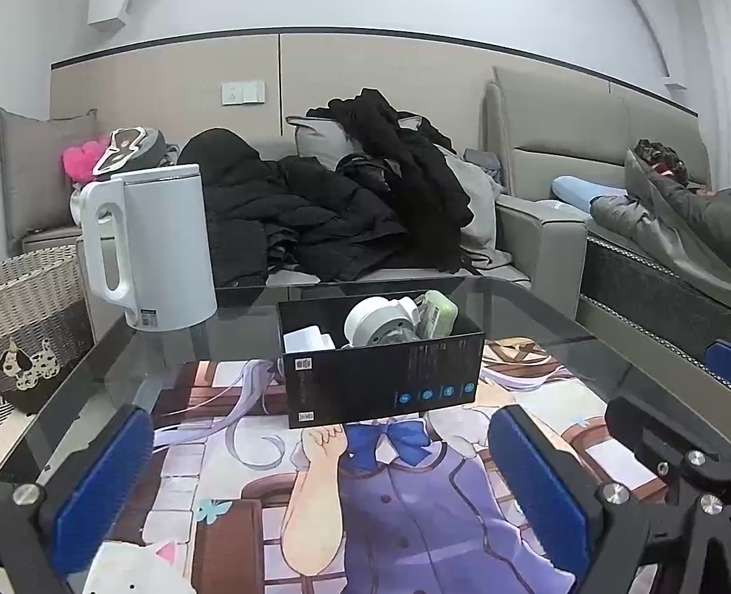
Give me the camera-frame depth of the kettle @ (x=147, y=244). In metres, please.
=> 0.457 m or so.
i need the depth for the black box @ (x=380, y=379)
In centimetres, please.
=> Approximately 32.2 cm.
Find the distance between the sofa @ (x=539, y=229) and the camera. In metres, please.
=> Maybe 0.985 m.
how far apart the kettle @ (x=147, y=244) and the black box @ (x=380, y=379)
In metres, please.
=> Roughly 0.348 m in a straight line.
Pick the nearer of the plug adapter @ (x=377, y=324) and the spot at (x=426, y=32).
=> The closer one is the plug adapter @ (x=377, y=324).
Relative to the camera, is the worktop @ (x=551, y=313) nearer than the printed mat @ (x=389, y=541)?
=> no
